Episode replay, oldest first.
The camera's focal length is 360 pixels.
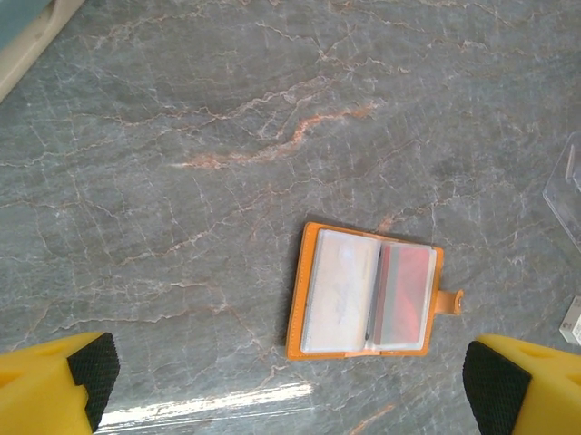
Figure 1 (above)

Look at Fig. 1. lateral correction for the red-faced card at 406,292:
Right by 10.3 centimetres.
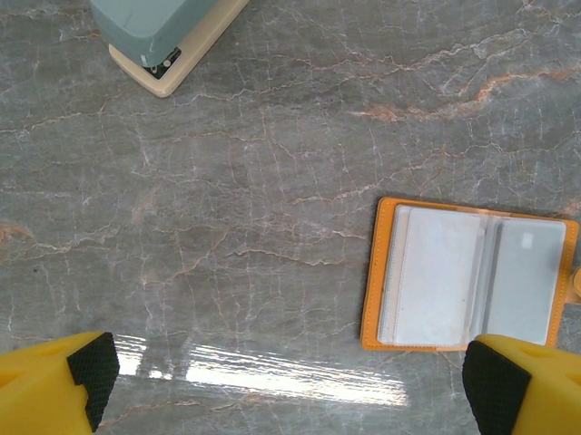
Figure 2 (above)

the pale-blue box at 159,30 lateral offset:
Left by 5.6 centimetres.
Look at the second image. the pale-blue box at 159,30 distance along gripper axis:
10.0 centimetres.
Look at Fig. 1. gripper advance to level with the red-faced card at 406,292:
18.9 centimetres.
